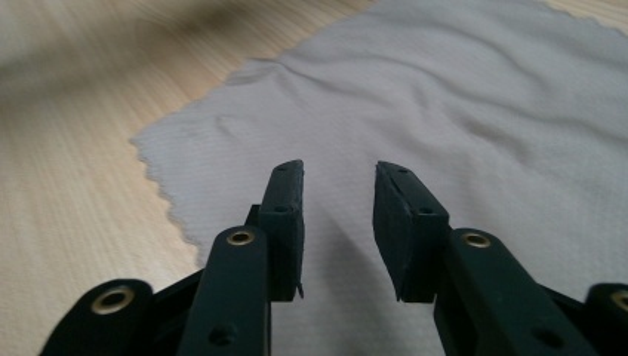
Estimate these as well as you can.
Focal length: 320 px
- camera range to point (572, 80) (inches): 6
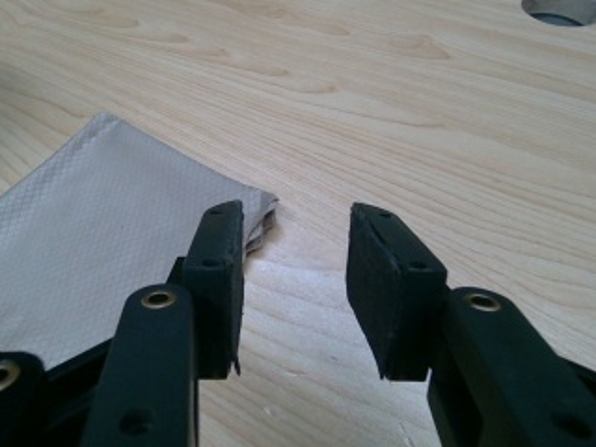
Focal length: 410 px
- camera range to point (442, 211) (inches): 7
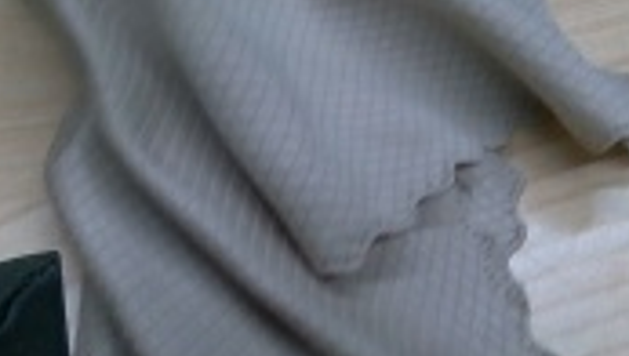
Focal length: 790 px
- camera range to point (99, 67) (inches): 6
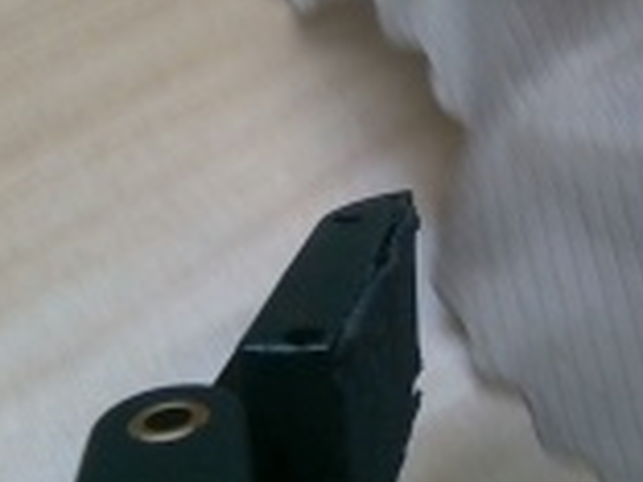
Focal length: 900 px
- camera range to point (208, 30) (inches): 6
